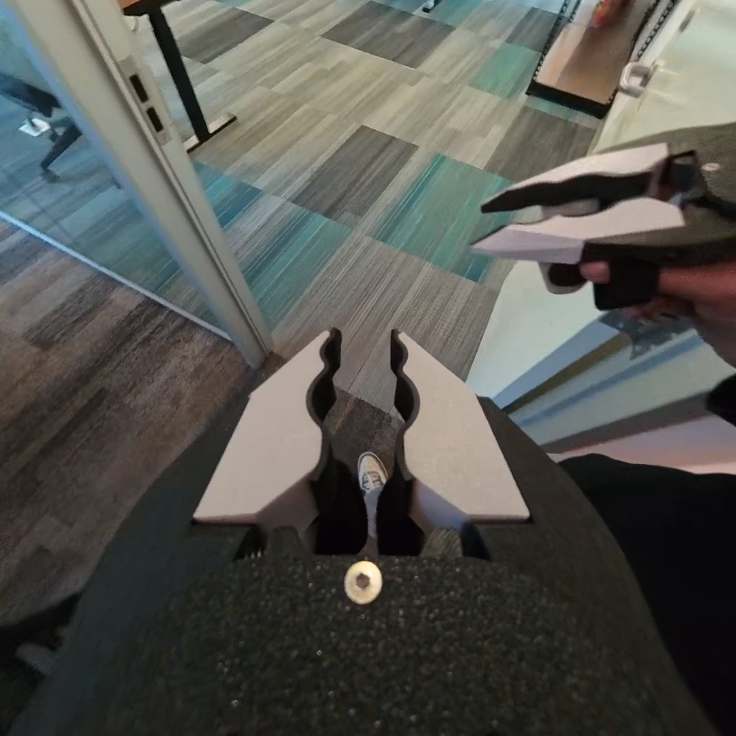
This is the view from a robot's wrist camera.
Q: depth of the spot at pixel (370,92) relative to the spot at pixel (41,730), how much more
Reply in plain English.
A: Behind the spot at pixel (41,730), at a greater camera distance, sits the spot at pixel (370,92), by 234.2 cm.
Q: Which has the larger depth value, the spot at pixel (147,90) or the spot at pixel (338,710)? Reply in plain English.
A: As for the spot at pixel (147,90) and the spot at pixel (338,710), the farther away is the spot at pixel (147,90).
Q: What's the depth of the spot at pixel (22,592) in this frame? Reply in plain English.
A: The estimated depth of the spot at pixel (22,592) from the camera is 102.4 cm.
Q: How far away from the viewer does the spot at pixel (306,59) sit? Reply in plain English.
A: Looking through the camera, the spot at pixel (306,59) is about 253.5 cm away.
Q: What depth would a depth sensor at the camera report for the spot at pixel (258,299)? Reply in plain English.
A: The spot at pixel (258,299) lies at roughly 155.4 cm from the camera.
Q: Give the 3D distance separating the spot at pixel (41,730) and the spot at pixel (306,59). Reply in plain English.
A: Straight-line distance, the spot at pixel (41,730) to the spot at pixel (306,59): 361.6 cm.
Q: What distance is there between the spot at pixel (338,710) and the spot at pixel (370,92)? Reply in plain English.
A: The estimated distance from the spot at pixel (370,92) to the spot at pixel (338,710) is 319.4 cm.
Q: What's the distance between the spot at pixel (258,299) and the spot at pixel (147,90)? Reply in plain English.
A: A straight line from the spot at pixel (258,299) to the spot at pixel (147,90) would be 103.0 cm long.
